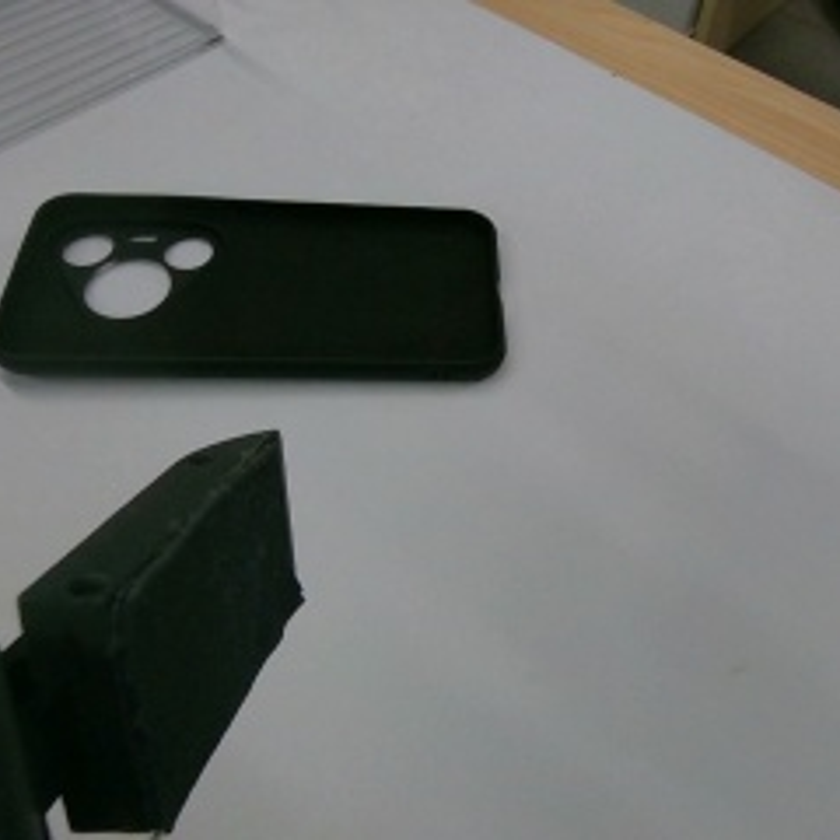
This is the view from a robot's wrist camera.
Q: Determine the length of the black phone case. Measure in centimetres. Format: JSON
A: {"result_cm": 17.0}
